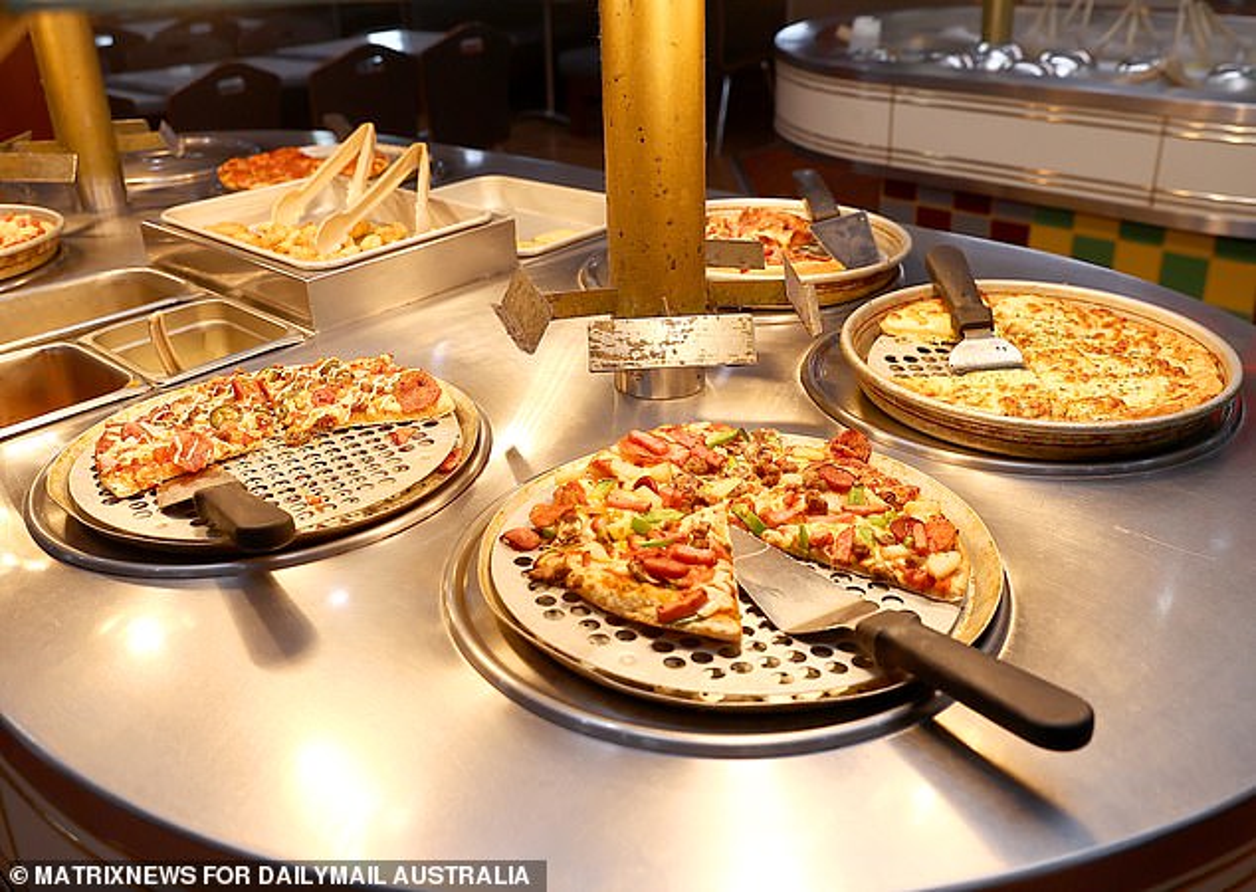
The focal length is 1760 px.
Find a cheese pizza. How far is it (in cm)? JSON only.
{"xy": [1066, 363], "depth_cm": 145.6}
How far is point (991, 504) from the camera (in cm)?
126.7
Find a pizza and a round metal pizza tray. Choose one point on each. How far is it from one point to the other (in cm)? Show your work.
Pizza: at (710, 486), depth: about 124.6 cm
Round metal pizza tray: at (714, 661), depth: about 108.8 cm
Difference in the image plane: about 10.5 cm
Depth difference = 124.6 - 108.8 = 15.8 cm
Total distance = sqrt(difference in the image plane^2 + depth difference^2) = sqrt(10.5^2 + 15.8^2) = 19.0 cm
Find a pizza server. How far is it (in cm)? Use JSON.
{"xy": [908, 647], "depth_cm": 103.3}
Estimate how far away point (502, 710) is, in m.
1.080
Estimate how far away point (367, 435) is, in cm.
135.2
